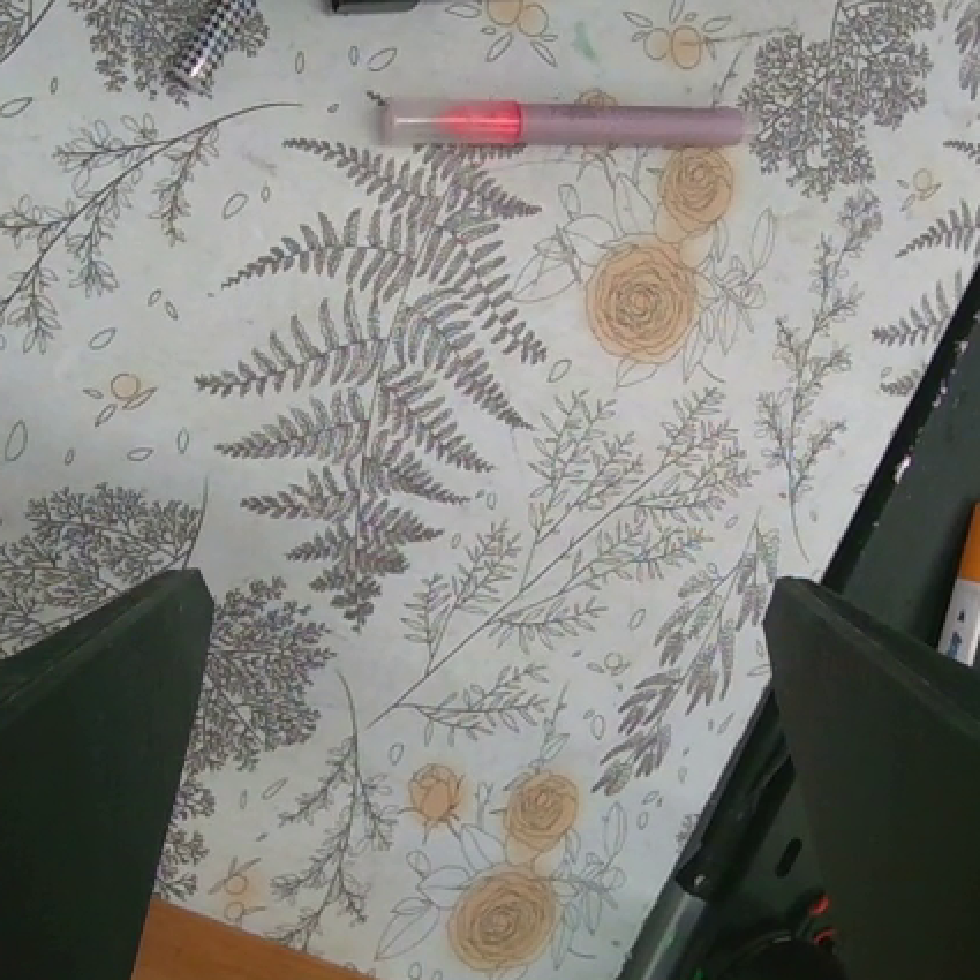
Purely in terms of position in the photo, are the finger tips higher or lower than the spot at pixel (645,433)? lower
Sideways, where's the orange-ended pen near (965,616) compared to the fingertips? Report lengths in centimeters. right: 17.5 cm
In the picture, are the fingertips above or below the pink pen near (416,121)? below
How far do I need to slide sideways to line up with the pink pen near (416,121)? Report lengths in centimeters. left: 2.3 cm
